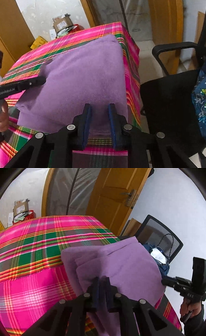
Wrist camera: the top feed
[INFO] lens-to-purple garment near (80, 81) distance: 6.0 in
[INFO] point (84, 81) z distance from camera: 5.9 in
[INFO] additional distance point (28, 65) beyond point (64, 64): 8.7 in
